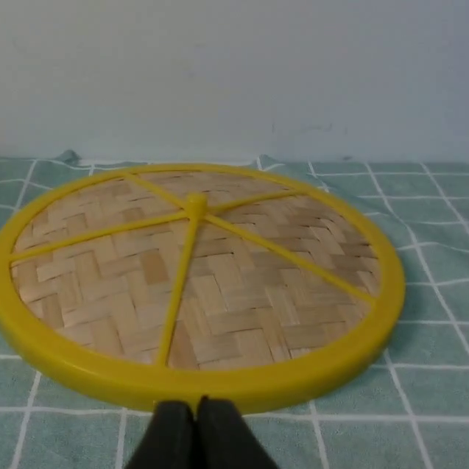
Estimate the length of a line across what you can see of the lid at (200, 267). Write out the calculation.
Actual size ≈ 23.2 cm
Endpoints: (25, 307), (376, 228)
Apparent size = sqrt((376 - 25)^2 + (307 - 228)^2) = 360 px
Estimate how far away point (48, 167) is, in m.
0.552
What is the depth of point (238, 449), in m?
0.095
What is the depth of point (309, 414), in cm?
33.0
